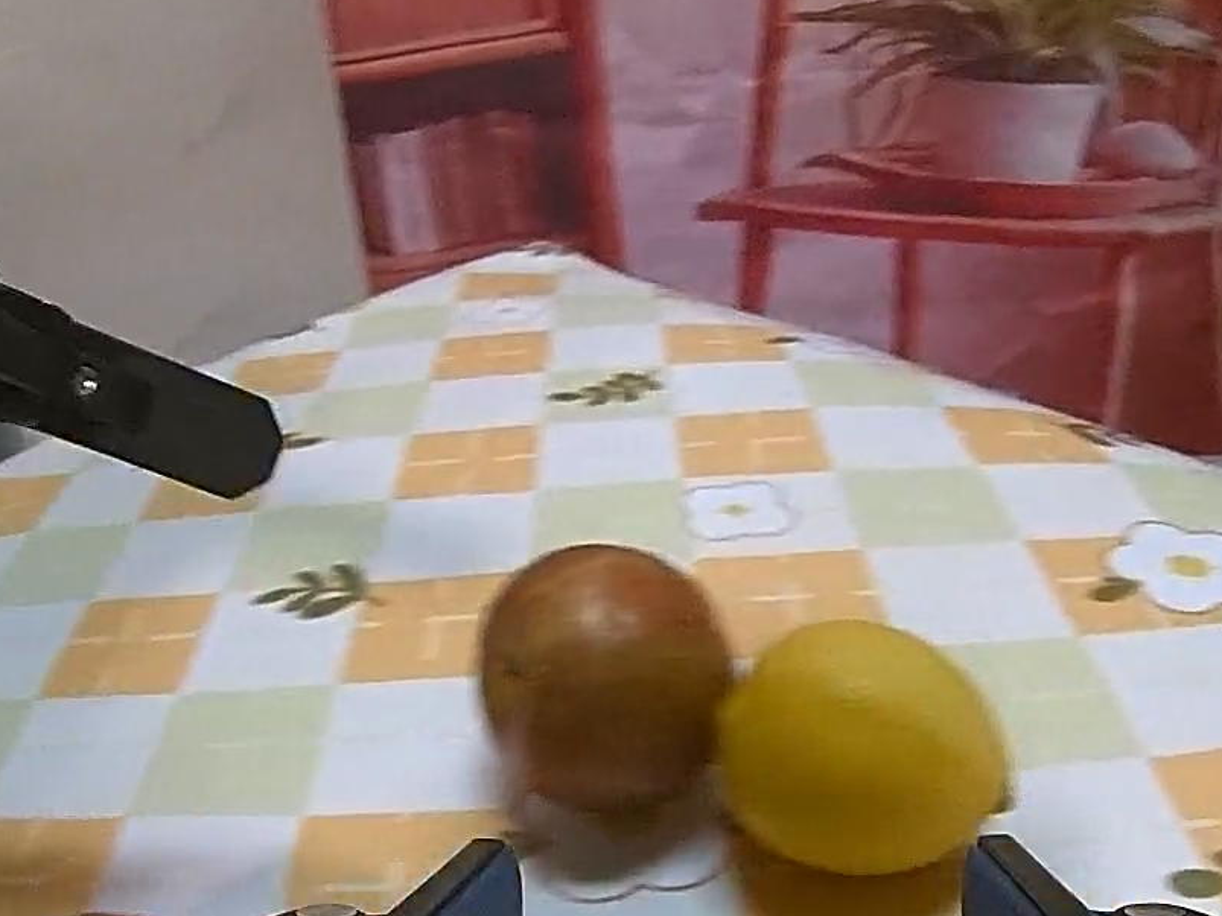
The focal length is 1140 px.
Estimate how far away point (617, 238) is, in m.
0.863
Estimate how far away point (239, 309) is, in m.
1.189
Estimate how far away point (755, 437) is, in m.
0.443
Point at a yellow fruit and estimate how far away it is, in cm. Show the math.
Pixel: (857, 747)
Edges: (720, 747), (1003, 747)
Size in the image = 1003 − 720 = 283 px
Actual size ≈ 6.1 cm
Distance = focal length × actual size ÷ size in the image = 1140 × 6.1 ÷ 283 = 24.6 cm
